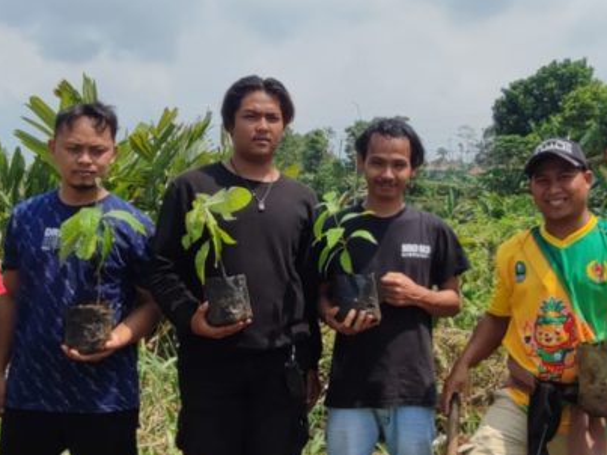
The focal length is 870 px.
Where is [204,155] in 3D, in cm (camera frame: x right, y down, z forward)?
(-70, -50, 619)

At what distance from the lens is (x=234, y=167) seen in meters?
3.13

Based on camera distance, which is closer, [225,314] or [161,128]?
[225,314]

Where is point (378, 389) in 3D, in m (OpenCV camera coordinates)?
(0.26, 0.56, 3.01)

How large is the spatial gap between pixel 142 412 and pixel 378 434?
92.1 inches

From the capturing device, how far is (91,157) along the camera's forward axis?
3.04 m

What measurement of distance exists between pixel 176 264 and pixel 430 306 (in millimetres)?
909

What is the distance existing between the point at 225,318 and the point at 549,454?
1.20m

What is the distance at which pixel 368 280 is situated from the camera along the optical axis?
2.91 meters

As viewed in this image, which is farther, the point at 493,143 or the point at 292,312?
the point at 493,143

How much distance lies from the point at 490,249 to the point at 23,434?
5894mm

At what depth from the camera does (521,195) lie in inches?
474

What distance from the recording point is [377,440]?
3.11 meters

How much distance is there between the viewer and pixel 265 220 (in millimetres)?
3042

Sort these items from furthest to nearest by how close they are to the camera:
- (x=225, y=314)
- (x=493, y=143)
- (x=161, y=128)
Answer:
(x=493, y=143) > (x=161, y=128) > (x=225, y=314)

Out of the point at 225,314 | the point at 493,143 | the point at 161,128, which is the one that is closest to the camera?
the point at 225,314

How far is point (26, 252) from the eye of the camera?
3.11 metres

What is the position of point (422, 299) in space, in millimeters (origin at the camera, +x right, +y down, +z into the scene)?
(416, 250, 3022)

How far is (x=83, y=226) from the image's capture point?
271 cm

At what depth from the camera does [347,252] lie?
3055 millimetres

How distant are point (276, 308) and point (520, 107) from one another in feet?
111

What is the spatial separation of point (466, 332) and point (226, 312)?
3.45 meters

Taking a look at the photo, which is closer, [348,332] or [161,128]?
[348,332]
